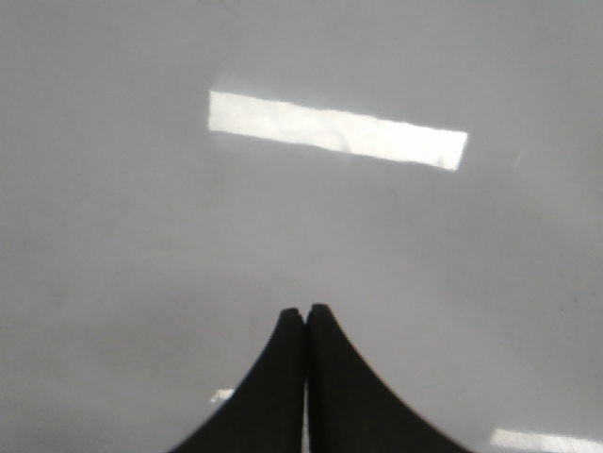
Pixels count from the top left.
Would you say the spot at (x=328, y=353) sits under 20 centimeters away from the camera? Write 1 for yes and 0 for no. 1
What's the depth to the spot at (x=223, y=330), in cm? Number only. 19.1
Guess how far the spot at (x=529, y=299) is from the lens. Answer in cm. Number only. 20.4
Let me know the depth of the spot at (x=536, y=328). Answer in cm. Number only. 20.1
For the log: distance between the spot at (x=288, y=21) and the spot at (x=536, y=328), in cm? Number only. 18.6
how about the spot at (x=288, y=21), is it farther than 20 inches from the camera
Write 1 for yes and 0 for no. 0
